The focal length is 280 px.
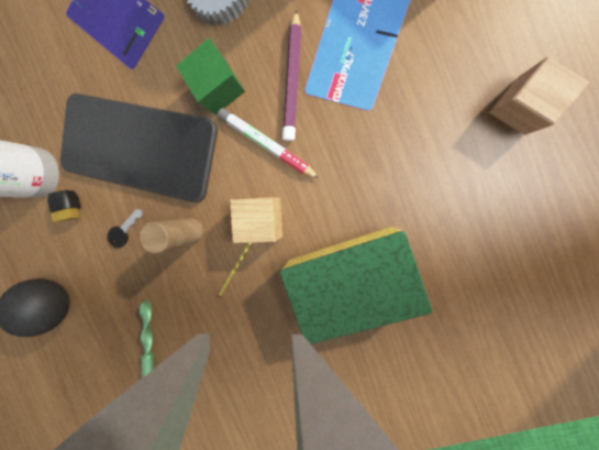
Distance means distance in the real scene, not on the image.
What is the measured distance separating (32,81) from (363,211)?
33.3 centimetres

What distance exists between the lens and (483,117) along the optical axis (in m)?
0.21

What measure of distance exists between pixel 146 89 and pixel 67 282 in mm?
205

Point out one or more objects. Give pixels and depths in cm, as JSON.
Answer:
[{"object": "sponge", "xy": [355, 286], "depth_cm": 19.5}, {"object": "key", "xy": [122, 231], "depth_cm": 25.1}, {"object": "cylinder", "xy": [169, 234], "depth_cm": 19.4}, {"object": "pencil", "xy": [265, 142], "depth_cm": 22.5}, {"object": "cube", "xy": [256, 220], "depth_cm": 20.6}, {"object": "block", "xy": [210, 77], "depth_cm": 20.2}]

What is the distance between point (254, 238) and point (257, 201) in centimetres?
2.7

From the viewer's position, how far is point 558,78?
0.18 m

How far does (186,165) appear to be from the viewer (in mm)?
234

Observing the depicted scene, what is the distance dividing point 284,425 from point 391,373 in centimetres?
10.8

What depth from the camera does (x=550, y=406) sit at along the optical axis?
22.4 cm

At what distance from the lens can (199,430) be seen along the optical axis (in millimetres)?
261

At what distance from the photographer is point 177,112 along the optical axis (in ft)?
0.76

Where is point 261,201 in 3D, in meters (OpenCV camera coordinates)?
(-0.029, -0.017, 0.204)

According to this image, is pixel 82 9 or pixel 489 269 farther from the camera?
pixel 82 9

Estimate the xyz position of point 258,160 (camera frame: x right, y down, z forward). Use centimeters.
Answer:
(-3.5, -5.4, 23.5)

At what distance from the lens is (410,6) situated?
8.43 inches

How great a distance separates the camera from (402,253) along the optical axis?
19.0cm
